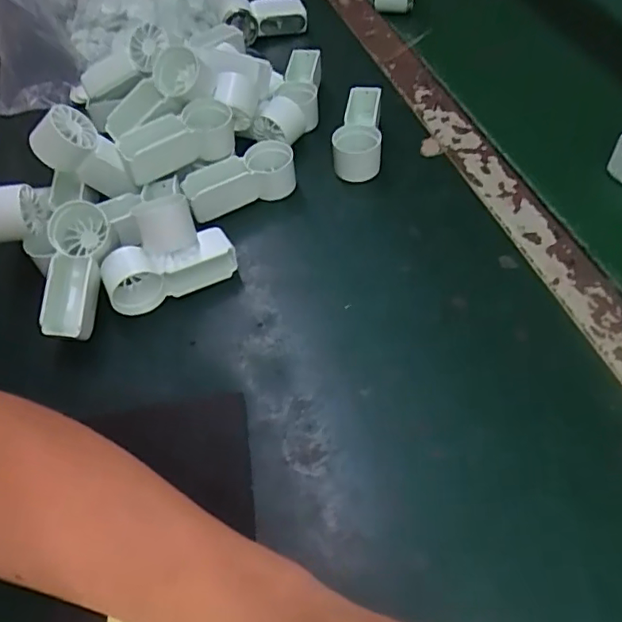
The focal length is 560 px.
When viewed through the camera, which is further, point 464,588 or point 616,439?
point 616,439

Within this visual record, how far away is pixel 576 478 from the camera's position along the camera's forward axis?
1.044 ft

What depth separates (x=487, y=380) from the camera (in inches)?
14.01

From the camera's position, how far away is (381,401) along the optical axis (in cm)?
35.4

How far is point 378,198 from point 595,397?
8.62 inches

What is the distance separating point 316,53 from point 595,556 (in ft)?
1.65

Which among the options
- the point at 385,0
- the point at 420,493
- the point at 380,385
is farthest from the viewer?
the point at 385,0

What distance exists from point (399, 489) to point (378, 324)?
11.5 cm

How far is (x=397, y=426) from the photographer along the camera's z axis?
1.122 feet

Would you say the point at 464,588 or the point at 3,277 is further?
the point at 3,277

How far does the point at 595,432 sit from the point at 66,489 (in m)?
0.30

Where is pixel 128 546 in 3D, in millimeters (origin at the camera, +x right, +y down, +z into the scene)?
(-81, 104, 246)

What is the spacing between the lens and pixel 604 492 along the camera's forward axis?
313 millimetres

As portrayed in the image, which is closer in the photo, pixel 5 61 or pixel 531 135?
pixel 5 61

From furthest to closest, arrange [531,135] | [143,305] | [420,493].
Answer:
[531,135]
[143,305]
[420,493]

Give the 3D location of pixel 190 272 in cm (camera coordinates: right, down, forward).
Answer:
(-8.9, -2.8, 41.0)

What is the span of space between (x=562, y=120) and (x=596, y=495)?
3.296ft

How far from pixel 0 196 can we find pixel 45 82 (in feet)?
0.74

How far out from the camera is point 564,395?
350mm

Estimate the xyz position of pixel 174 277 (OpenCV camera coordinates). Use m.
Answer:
(-0.101, -0.025, 0.411)

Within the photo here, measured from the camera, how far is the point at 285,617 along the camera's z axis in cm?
22.3

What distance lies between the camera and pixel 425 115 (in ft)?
1.75

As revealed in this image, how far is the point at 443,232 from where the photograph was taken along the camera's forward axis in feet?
1.41
